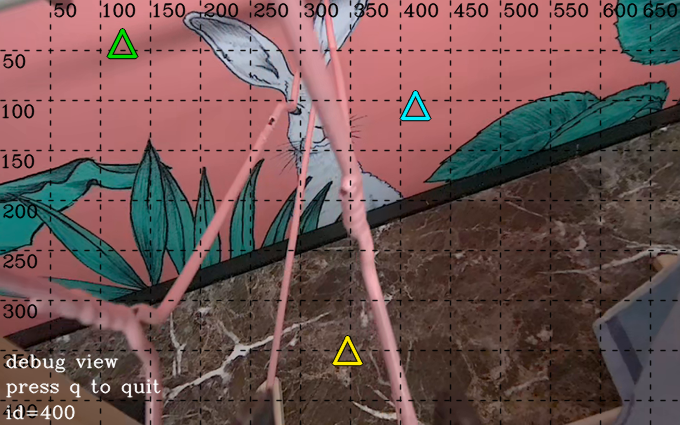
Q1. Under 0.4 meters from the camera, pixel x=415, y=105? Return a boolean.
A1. False

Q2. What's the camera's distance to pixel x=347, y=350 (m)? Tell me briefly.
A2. Looks like 0.488 meters.

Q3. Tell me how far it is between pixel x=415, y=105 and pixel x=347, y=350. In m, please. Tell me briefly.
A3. ~0.251 meters

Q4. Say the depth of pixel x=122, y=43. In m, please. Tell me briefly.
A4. Around 0.377 meters.

